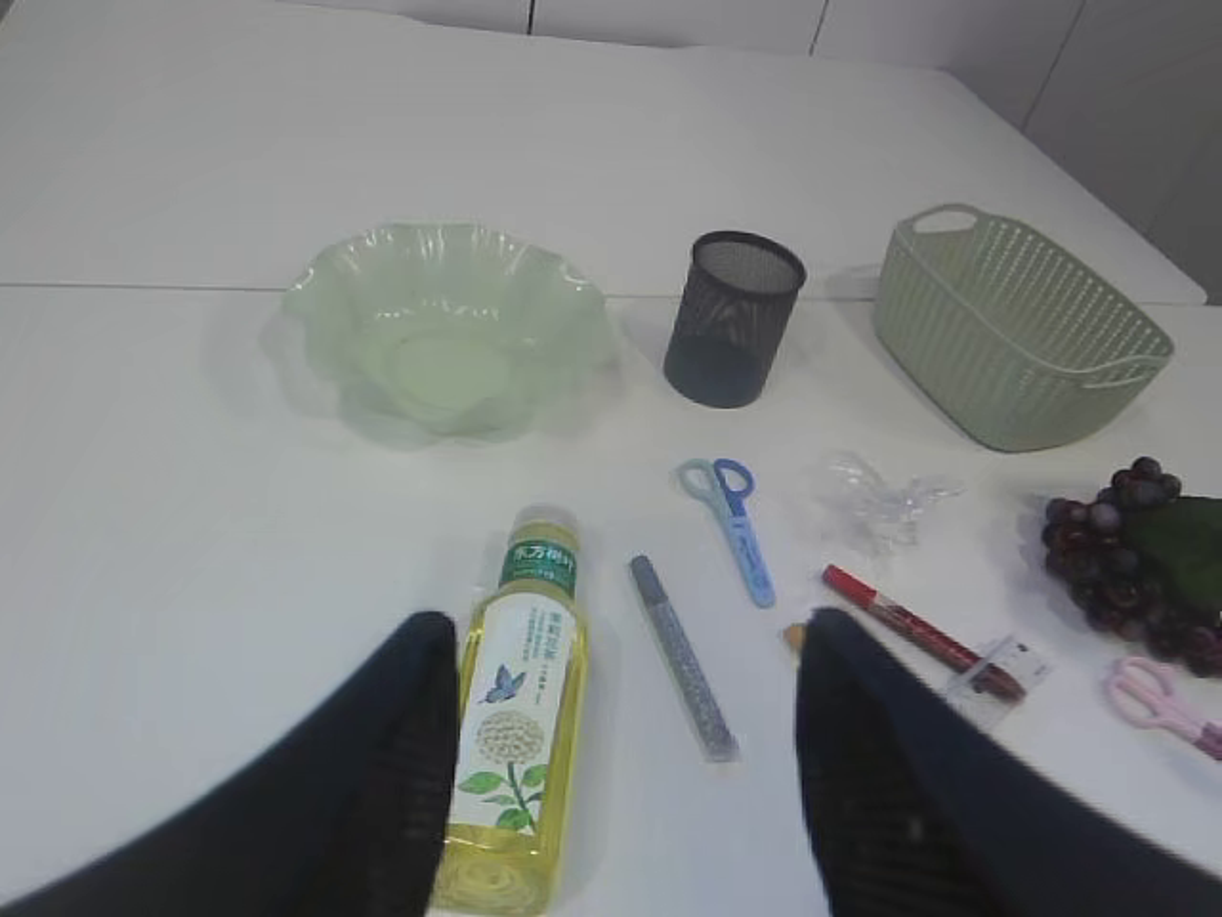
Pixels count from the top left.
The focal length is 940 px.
The physical length of the pen holder seen at (734, 344) comes to roughly 13 cm.
Of the two, the silver glue pen seen at (682, 656) and the bottle seen at (510, 734), the farther is the silver glue pen.
The pen holder seen at (734, 344) has a width of 8 cm.
The pen holder seen at (734, 344) and the plate seen at (451, 344) are 21 cm apart.
